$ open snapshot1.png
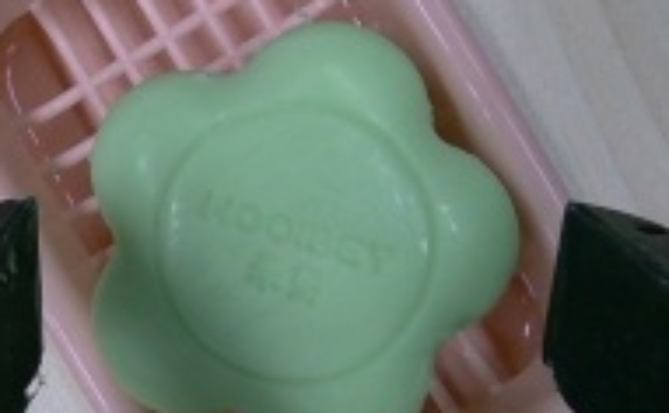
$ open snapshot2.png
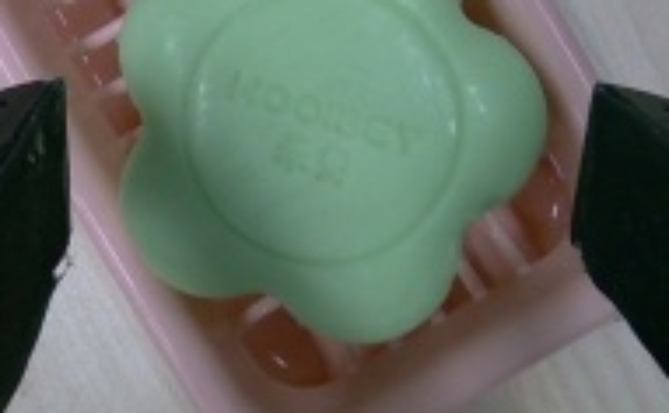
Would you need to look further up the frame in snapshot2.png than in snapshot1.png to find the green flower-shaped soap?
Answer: Yes.
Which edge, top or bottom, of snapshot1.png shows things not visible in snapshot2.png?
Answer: Top.
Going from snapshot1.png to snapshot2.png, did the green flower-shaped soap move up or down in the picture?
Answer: Up.
